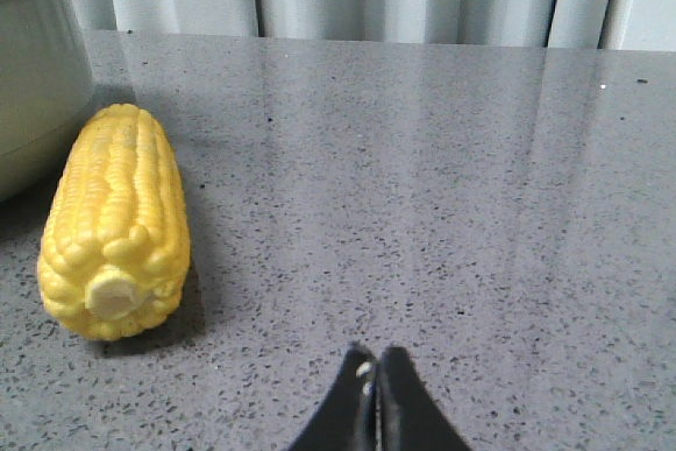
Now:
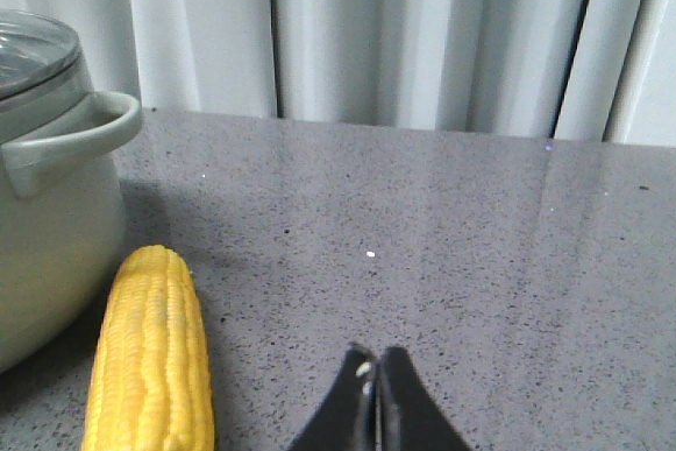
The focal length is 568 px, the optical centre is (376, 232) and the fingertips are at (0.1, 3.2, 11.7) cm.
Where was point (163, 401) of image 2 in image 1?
[129, 197]
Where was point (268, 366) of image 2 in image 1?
[251, 220]
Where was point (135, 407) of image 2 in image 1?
[98, 199]
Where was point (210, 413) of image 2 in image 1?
[184, 226]
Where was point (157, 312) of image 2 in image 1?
[125, 139]
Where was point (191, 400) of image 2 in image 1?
[162, 206]
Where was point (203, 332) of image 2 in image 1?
[177, 171]
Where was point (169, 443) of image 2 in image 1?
[136, 232]
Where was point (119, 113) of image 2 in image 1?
out of view
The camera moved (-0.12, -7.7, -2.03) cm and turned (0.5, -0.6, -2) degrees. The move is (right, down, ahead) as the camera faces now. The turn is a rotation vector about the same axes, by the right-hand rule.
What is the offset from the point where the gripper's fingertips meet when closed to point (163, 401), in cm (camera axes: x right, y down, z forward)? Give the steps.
Same point in image 1: (129, 197)
Lens distortion: small
Without the rotation = (129, 197) rotated by (-0.5, 0.6, 2) degrees = (137, 194)
Shift in y = 194 - 401 = -207 px
Pixels from centre = 194 - 232 = -38 px
Depth = (focal length · move down - pixels from centre · move ahead) / shift = (568 · (-7.7) - (-38) · (-2.03)) / (-207) = (-4373.6 - 77.14) / (-207) = -4450.74 / (-207) = 21.5 cm
Right of the camera = (x - centre x) · depth / focal length = (163 - 376) · 21.5 / 568 = -8.1 cm
Down from the camera = (y - centre y) · depth / focal length = (401 - 232) · 21.5 / 568 = 6.4 cm
Offset = (right, down, depth) - fingertips = (-8.1, 6.4, 21.5) - (0.1, 3.2, 11.7) = (-8.2, 3.2, 9.8) cm
Between the fingers? no
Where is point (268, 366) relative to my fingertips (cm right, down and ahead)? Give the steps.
Same point in image 1: (251, 220)
Lens distortion: small
Without the rotation = (251, 220) rotated by (-0.5, 0.6, 2) degrees = (258, 221)
Shift in y = 221 - 366 = -145 px
Pixels from centre = 221 - 232 = -11 px
Depth = (focal length · move down - pixels from centre · move ahead) / shift = (568 · (-7.7) - (-11) · (-2.03)) / (-145) = (-4373.6 - 22.33) / (-145) = -4395.93 / (-145) = 30.3 cm
Right of the camera = (x - centre x) · depth / focal length = (268 - 376) · 30.3 / 568 = -5.8 cm
Down from the camera = (y - centre y) · depth / focal length = (366 - 232) · 30.3 / 568 = 7.1 cm
Offset = (right, down, depth) - fingertips = (-5.8, 7.1, 30.3) - (0.1, 3.2, 11.7) = (-5.9, 3.9, 18.6) cm
Between the fingers? no
